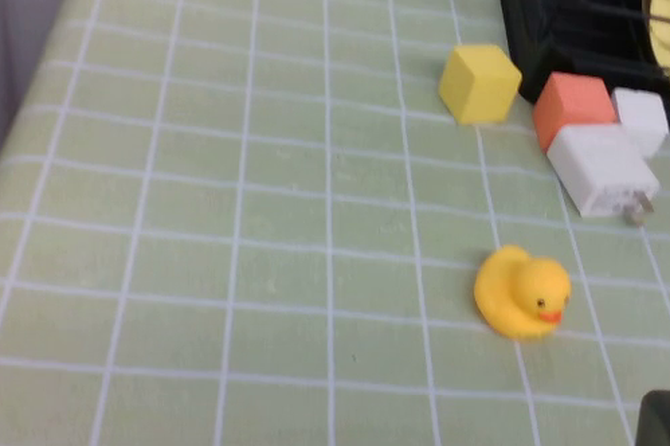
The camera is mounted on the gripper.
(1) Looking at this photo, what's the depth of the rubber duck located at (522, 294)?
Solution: I'd estimate 387mm.
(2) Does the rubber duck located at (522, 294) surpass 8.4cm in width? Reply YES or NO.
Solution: NO.
